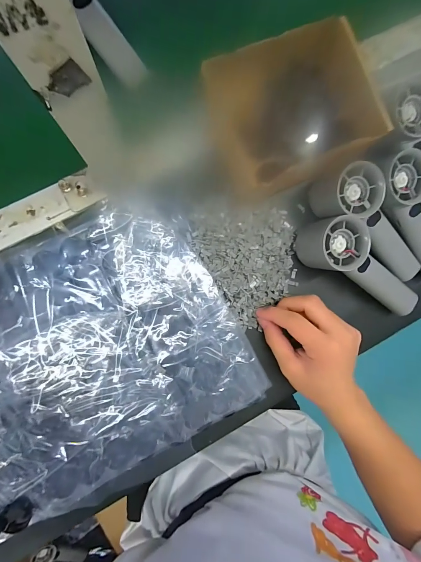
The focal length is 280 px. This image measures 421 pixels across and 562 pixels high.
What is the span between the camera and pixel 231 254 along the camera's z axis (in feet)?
1.02

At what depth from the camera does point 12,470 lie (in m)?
0.29

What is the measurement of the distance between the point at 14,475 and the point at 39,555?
2.283 feet

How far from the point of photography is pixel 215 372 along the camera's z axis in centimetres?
31.9

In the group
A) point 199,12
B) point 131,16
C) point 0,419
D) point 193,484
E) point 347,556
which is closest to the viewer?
point 347,556

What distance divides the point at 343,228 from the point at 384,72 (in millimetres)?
232

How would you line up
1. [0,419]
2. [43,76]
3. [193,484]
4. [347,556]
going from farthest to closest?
[193,484], [0,419], [347,556], [43,76]

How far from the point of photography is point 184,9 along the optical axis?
543mm

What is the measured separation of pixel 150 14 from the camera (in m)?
0.52

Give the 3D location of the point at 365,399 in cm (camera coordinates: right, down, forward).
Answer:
(17.3, 13.2, 31.7)

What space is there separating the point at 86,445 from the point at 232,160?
35.6cm

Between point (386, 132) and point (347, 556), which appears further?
point (386, 132)

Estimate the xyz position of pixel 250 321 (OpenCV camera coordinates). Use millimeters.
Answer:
(47, 47, 332)

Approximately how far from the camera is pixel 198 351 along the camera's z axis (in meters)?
0.31

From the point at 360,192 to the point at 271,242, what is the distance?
0.11 meters

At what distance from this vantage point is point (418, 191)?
12.17 inches

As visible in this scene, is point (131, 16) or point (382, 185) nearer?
point (382, 185)

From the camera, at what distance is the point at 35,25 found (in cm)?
12.8

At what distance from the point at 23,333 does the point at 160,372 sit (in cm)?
14.7

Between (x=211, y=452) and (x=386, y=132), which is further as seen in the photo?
(x=211, y=452)

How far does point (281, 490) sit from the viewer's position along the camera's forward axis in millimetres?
322

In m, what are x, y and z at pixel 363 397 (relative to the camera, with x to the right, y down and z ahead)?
(0.171, 0.131, 0.317)

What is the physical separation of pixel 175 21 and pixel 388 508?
0.82 meters
